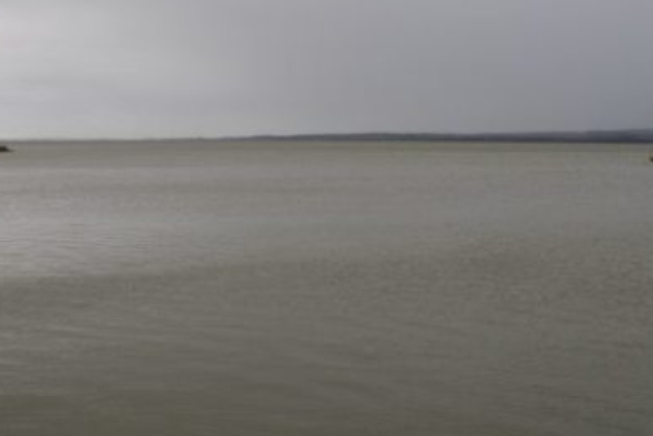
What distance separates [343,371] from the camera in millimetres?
10994

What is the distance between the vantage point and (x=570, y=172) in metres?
83.5

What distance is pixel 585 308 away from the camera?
618 inches

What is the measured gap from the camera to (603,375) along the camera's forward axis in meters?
11.3

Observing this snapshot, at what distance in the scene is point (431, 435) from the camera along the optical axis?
8.71 meters

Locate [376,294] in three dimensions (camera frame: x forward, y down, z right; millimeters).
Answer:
(16511, 1464, 920)

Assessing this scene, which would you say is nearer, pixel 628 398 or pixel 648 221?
pixel 628 398

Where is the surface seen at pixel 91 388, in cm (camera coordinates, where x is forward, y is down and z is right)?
(998, 204, -281)

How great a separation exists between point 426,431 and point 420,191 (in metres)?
44.5

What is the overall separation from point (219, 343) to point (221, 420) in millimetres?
3484

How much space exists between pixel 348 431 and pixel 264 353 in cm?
331

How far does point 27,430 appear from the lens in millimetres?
8440

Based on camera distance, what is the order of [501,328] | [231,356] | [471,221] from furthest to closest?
[471,221] > [501,328] > [231,356]

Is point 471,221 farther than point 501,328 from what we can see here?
Yes

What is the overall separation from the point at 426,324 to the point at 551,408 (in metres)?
4.24

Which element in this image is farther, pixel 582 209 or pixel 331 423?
pixel 582 209

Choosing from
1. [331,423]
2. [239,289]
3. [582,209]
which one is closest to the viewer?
[331,423]

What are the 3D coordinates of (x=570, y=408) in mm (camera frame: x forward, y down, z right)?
(9812, 2093, 2641)

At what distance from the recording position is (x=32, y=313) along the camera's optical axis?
14303 mm

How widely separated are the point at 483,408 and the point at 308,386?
2025 mm

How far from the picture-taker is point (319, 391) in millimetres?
10090

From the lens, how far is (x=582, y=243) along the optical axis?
2584 centimetres

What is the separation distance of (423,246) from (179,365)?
14.0 m
